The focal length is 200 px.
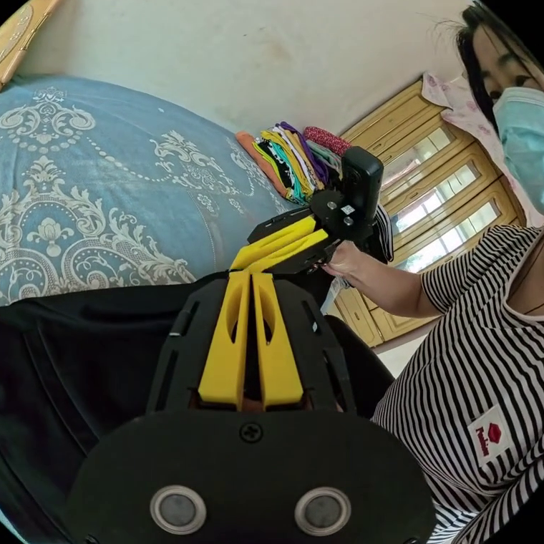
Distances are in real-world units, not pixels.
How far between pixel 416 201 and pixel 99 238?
2005 millimetres

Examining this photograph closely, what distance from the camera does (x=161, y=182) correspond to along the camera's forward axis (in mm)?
337

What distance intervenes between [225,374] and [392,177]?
1.97m

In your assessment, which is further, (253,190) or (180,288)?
(253,190)

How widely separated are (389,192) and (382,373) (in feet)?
5.23

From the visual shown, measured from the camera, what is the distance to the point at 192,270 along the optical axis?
11.69 inches

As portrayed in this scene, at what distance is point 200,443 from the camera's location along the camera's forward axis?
40 mm

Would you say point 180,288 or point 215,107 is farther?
point 215,107

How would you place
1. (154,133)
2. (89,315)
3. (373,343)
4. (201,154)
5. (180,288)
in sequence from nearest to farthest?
(89,315) < (180,288) < (154,133) < (201,154) < (373,343)

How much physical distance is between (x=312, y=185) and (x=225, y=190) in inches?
18.04

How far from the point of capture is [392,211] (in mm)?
1524

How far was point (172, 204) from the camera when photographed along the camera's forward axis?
33.5 centimetres

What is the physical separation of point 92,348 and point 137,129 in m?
0.51

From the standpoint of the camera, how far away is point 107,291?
15.9 cm

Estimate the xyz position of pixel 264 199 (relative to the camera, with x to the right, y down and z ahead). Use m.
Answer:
(-0.024, -0.261, 0.697)

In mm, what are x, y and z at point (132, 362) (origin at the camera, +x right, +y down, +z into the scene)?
(-131, 85, 147)

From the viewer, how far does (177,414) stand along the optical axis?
46mm

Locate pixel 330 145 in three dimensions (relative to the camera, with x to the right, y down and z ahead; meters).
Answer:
(0.389, -0.811, 1.135)

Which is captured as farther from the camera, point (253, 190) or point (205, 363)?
point (253, 190)

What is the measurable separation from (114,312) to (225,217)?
332 millimetres

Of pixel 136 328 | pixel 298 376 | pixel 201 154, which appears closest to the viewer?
pixel 298 376

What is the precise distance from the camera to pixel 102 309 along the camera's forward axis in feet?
0.48

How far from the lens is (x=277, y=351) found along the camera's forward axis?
0.246 ft
